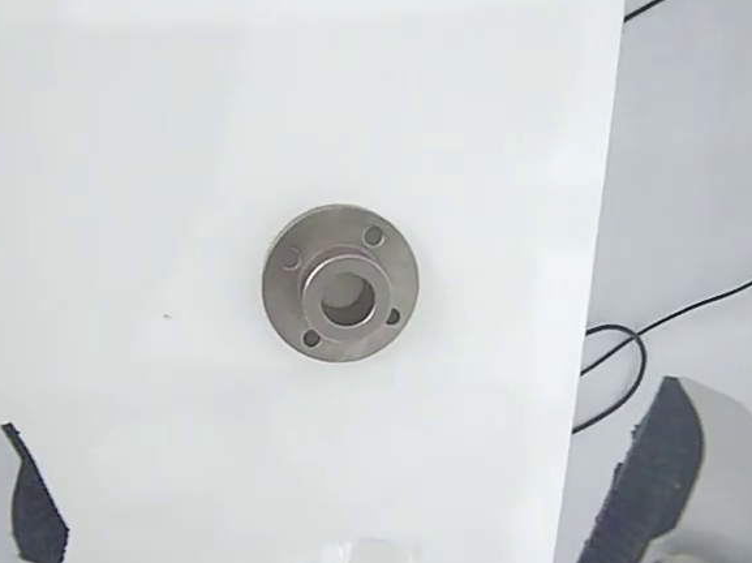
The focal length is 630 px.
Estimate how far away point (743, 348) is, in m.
0.98
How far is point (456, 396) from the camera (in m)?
0.25
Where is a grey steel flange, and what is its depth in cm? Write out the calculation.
Pixel: (343, 283)
Endpoints: (340, 205), (340, 361)
Size in pixels = 361 - 205 = 156 px
True size ~ 5.7 cm
Distance = focal length * true size / size in pixels = 630 * 5.7 / 156 = 23.0 cm
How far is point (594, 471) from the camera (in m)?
1.03
